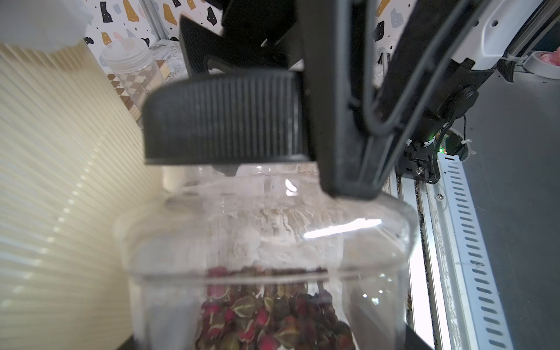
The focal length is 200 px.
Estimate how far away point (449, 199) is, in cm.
33.6
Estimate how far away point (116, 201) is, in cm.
13.5
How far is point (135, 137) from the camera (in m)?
0.175
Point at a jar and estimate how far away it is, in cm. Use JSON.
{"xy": [127, 56], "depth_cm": 24.7}
